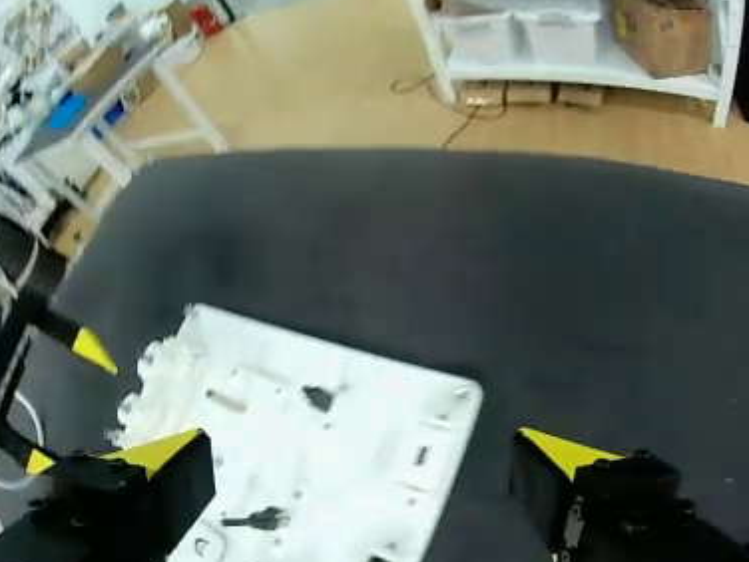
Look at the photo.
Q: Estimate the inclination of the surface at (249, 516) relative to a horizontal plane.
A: About 3°
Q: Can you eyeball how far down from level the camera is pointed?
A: About 52°
